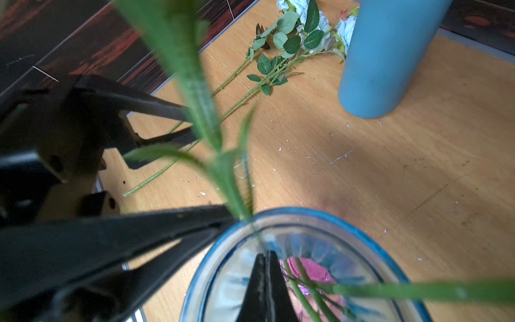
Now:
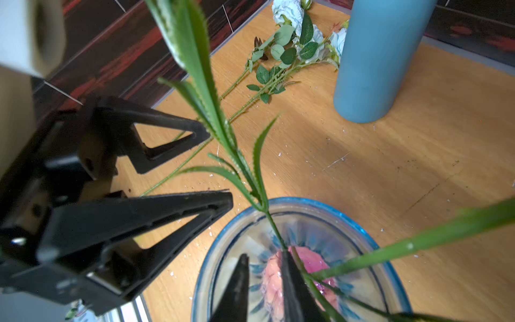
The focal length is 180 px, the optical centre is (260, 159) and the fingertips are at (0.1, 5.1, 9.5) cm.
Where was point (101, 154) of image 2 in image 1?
[78, 146]
